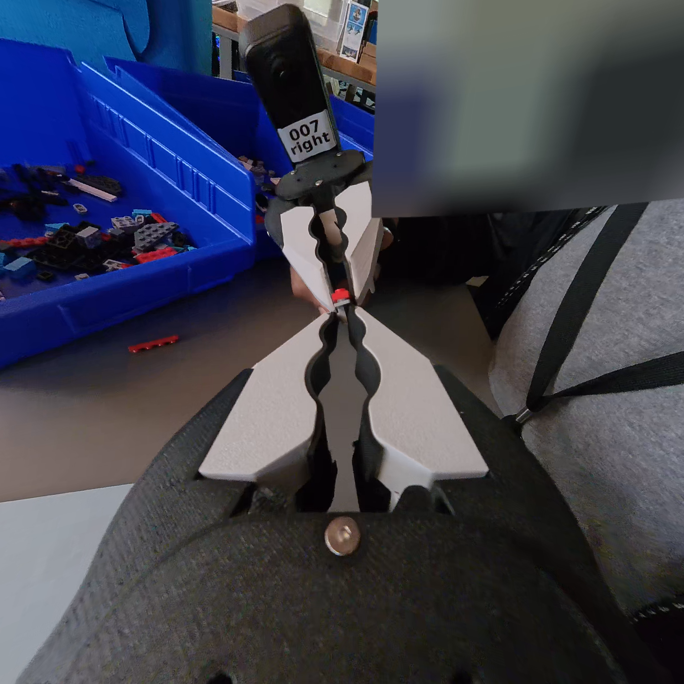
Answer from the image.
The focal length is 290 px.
Pixel [234, 299] sits 276 mm from the camera.
Going straight from pixel [415, 333] to pixel [142, 331] covers 256 mm.
Along the camera's viewing axis, pixel [393, 281] is 374 mm out.
Looking at pixel [622, 282] and pixel [96, 526], the one further back is pixel [622, 282].
